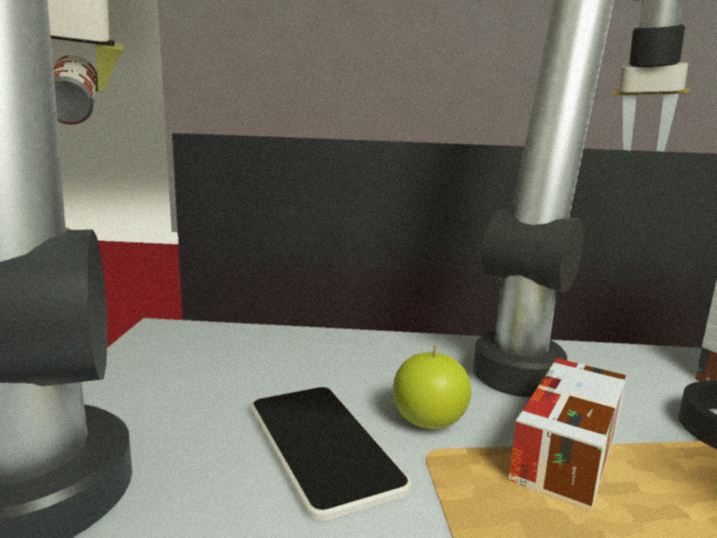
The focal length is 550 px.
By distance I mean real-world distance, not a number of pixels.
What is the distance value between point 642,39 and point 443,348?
1.815 feet

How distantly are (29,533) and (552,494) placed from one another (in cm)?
32.7

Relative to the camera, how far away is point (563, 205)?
0.495m

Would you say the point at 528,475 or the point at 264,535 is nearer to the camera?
the point at 264,535

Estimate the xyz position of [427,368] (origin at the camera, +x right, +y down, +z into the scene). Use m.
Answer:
(0.055, 0.080, 0.441)

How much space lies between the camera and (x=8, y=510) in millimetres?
304

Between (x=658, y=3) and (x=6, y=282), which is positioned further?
(x=658, y=3)

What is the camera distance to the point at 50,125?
32.3 cm

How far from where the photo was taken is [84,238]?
0.324 m

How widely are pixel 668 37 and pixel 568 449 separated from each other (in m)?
0.677

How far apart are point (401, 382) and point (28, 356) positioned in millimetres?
264

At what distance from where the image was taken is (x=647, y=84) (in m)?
0.819

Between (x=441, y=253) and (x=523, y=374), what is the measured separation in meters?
0.311

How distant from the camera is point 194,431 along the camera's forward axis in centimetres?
44.4

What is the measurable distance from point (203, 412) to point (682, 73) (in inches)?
31.46

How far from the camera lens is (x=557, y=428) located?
370 mm

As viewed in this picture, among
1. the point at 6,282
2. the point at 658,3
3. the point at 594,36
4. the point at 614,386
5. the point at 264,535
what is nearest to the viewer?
the point at 6,282

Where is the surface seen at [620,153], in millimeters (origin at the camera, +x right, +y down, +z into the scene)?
(354, -156, 743)

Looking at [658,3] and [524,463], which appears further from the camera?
[658,3]

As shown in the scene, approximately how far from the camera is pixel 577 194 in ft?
2.494

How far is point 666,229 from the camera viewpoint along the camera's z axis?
76.6 cm

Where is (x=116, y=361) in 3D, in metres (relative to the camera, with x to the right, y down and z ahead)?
(-0.247, 0.095, 0.560)

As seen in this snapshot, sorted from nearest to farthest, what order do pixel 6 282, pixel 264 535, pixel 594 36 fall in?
pixel 6 282
pixel 264 535
pixel 594 36
